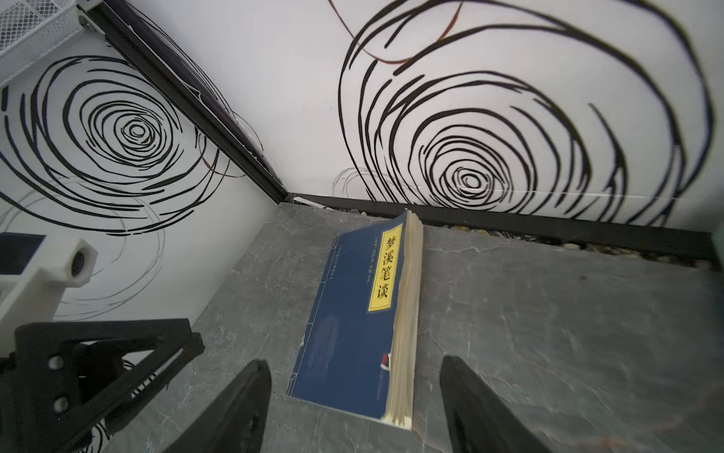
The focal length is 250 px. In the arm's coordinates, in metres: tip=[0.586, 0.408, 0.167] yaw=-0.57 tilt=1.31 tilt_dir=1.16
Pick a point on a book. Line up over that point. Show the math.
Book: pixel (353, 373)
Spot straight below the gripper: (455, 431)
Gap right in the picture ≈ -0.067 m
Gap up in the picture ≈ 0.039 m
Picture right, in the arm's axes = (cos(yaw), sin(yaw)) = (cos(-0.57), sin(-0.57)) = (0.842, -0.540)
Picture up, in the arm's axes = (-sin(yaw), cos(yaw)) = (0.540, 0.842)
Move = gap right × picture right + gap up × picture up = -0.067 × (0.842, -0.540) + 0.039 × (0.540, 0.842) = (-0.035, 0.069) m
Goal = tip + move = (0.586, 0.408) + (-0.035, 0.069) = (0.551, 0.477) m
Length of the move = √((-0.035)² + 0.069²) = 0.077 m
Already lined up (within 0.02 m)? 0.077 ≥ 0.02, so no
